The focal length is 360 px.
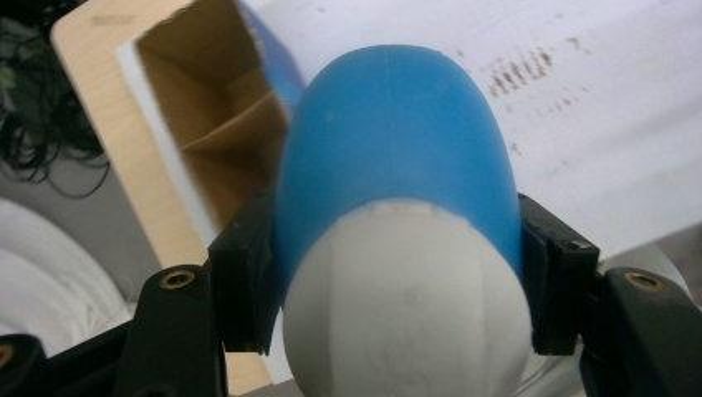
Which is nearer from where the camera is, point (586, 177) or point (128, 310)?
point (586, 177)

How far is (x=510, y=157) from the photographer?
419 mm

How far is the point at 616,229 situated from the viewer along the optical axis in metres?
0.409

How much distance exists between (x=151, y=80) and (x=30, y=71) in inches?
51.14

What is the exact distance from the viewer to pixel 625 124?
15.66 inches

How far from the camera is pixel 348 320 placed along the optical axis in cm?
5.2

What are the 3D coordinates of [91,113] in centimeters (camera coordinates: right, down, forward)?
(-37.6, -12.4, 51.6)

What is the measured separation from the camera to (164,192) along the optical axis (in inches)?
19.94

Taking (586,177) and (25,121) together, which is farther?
(25,121)

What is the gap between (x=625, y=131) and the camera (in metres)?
0.398

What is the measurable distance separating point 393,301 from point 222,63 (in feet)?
1.360

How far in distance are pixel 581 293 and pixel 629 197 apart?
42.9 cm

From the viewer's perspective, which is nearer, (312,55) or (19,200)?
(312,55)

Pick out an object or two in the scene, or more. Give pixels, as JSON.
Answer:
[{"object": "bottle", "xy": [398, 156]}]

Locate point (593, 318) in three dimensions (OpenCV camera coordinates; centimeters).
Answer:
(4.7, 2.4, 7.0)

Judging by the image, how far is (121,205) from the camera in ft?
4.127

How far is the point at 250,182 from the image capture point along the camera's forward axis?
39.8 centimetres

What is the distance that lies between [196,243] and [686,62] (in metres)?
0.628
